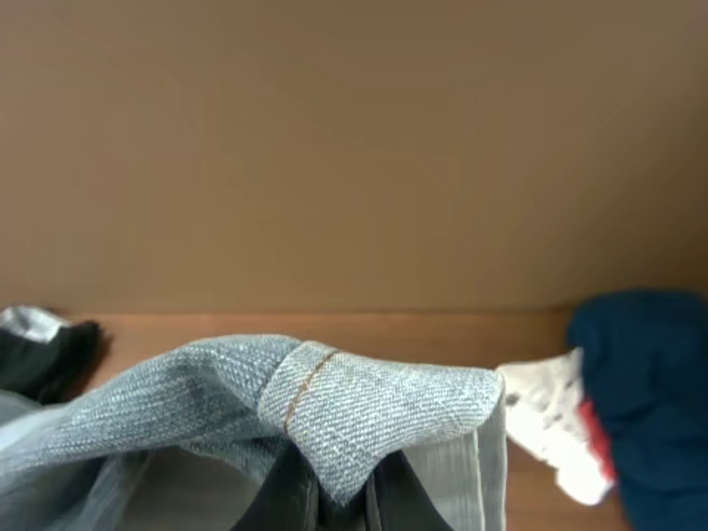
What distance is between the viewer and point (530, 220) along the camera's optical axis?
687mm

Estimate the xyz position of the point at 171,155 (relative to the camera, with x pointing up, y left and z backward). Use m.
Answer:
(0.150, 0.249, -0.650)

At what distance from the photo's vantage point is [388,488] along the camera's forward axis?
0.064 metres

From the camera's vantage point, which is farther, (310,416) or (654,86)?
(654,86)

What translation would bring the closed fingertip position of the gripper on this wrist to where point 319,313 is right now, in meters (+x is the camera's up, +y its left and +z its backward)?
(-0.052, 0.062, -0.772)

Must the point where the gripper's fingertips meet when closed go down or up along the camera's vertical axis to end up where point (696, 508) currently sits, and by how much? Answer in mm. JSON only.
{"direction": "down", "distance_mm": 235}

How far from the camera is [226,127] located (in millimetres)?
613

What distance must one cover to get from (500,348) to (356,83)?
18.37 inches

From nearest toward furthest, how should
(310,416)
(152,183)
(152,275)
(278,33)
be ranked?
(310,416), (278,33), (152,183), (152,275)

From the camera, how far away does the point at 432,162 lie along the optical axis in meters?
0.630

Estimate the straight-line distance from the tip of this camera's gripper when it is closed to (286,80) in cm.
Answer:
53.6

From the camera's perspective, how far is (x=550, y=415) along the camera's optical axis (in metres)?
0.652

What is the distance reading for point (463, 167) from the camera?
630 millimetres

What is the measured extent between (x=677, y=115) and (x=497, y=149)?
20.5 centimetres

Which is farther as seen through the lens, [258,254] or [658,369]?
[258,254]

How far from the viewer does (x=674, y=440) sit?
56.6 centimetres

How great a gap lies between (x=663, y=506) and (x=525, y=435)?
0.163m

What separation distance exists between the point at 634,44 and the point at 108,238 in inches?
30.50

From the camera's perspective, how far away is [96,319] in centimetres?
91.3

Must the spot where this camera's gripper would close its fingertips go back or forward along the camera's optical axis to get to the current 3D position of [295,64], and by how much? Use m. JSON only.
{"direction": "forward", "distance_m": 0.452}

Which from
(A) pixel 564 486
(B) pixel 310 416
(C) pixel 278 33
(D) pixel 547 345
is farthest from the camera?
(D) pixel 547 345

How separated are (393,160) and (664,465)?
1.601ft

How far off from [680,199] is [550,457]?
38.8 centimetres

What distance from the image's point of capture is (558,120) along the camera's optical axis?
573 mm

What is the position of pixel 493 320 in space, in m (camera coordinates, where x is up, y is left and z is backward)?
(-0.094, -0.236, -0.812)

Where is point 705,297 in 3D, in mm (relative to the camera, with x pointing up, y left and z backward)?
(-51, -570, -773)

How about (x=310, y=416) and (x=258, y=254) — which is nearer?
(x=310, y=416)
